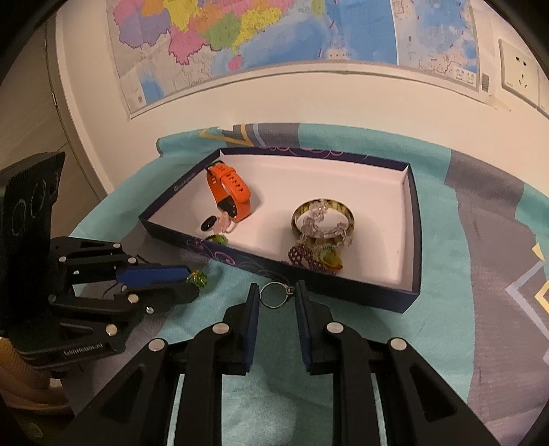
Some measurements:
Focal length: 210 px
the box located at (x=410, y=220) depth (from camera) (centimetres)	17.8
the surface at (x=175, y=363) to the box located at (x=410, y=220) straight line (centimetres)	21.6
the surface at (x=387, y=237) camera distance (centimetres)	18.3
direct distance the surface at (x=172, y=318)–the surface at (x=258, y=214) (centimetres)	14.2
